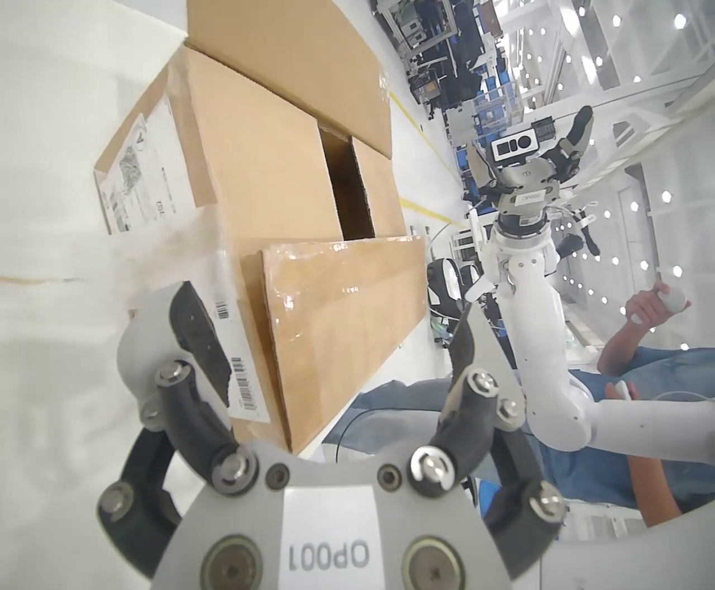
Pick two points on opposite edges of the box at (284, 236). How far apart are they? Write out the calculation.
Real size ~ 29.1 cm
Edge pixels: (135, 106), (402, 339)
Apparent size = sqrt((402 - 135)**2 + (339 - 106)**2) = 354 px
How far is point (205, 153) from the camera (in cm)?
13.6
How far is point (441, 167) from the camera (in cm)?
528.6
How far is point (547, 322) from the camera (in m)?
0.43
